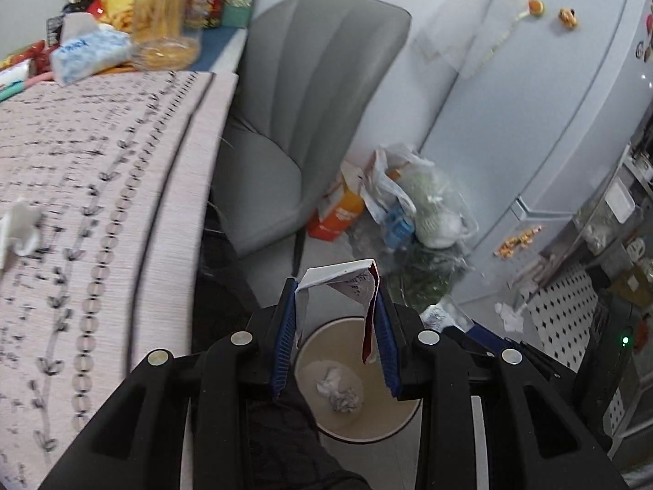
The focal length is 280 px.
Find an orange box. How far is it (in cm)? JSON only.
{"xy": [339, 207], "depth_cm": 102.8}
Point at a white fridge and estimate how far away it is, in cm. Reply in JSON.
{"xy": [528, 137], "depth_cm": 63.3}
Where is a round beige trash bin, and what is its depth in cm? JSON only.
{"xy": [334, 346], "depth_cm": 56.7}
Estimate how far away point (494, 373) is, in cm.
6.1
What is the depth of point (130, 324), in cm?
11.8
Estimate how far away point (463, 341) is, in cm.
19.2
